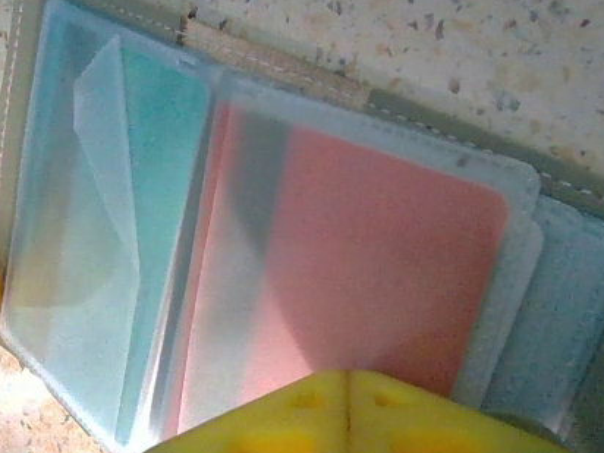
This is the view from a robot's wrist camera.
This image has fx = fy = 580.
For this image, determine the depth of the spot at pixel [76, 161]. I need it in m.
Depth: 0.132 m.
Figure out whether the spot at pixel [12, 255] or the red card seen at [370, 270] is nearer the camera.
The red card seen at [370, 270], I think.
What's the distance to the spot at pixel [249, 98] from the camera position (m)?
The spot at pixel [249, 98] sits about 0.099 m away.
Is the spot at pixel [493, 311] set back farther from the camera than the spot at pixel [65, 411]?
No.
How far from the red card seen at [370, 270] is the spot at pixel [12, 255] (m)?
Best guess: 0.110 m.
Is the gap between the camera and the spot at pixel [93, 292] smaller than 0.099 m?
No.
